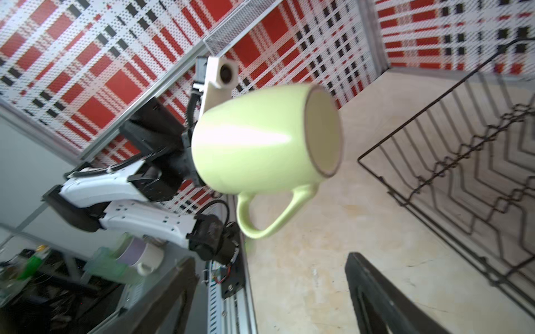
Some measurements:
Input: How wide do my fingers need to spread to hold the light green mug at x=266, y=140? A rough figure will do.
Output: 113 mm
Input: camera to the light green mug at x=266, y=140 distance pls
A rough figure will do.
Output: 121 mm
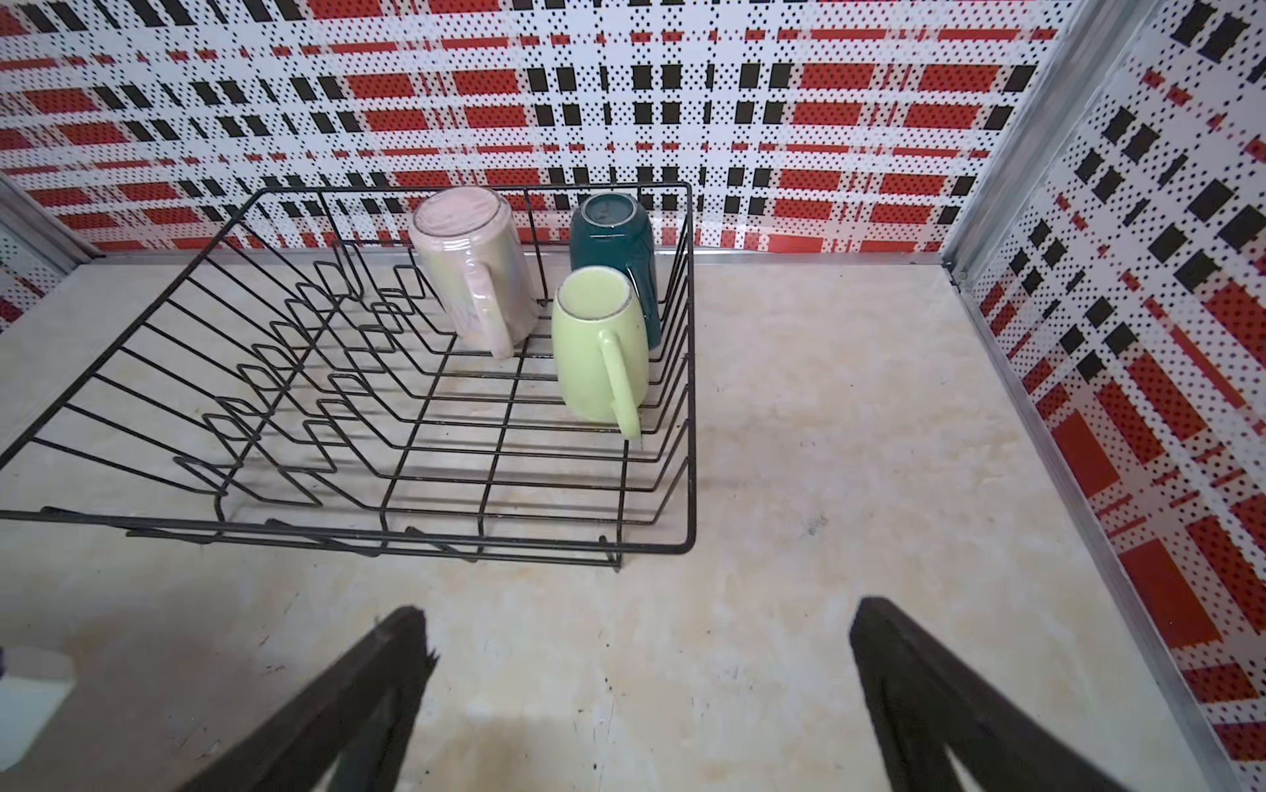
Input: camera to the dark teal mug at x=613, y=240 distance pls
A rough figure will do.
Output: 358 mm
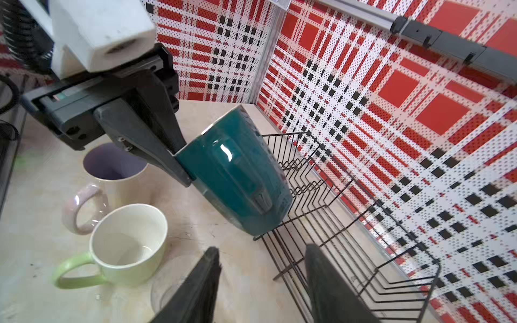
Input: camera to the mug at x=128, y=237 distance pls
A rough figure will do.
Output: 274 mm
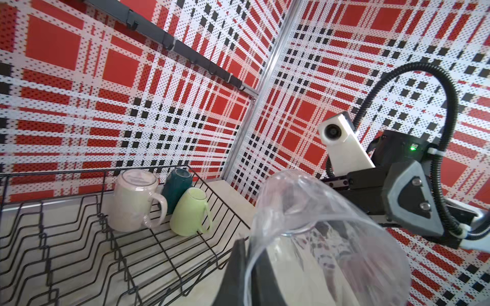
Input: camera to the light green mug at x=186, y=221 distance pls
A rough figure will do.
Output: 460 mm
